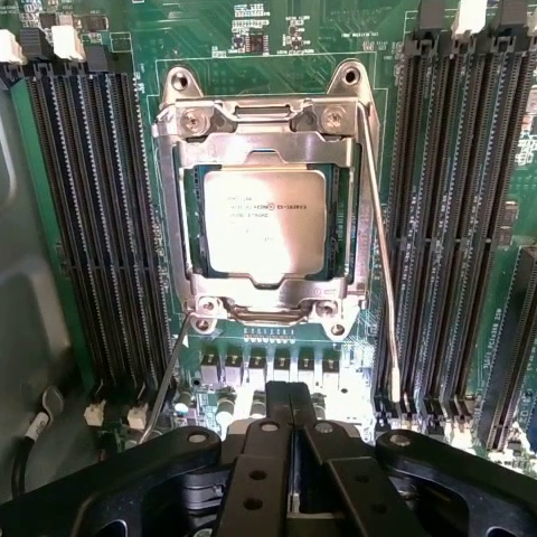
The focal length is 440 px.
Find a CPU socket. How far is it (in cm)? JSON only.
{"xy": [266, 176], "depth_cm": 15.1}
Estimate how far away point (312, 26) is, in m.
0.137
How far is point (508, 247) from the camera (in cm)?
15.9
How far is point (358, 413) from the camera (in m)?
0.199
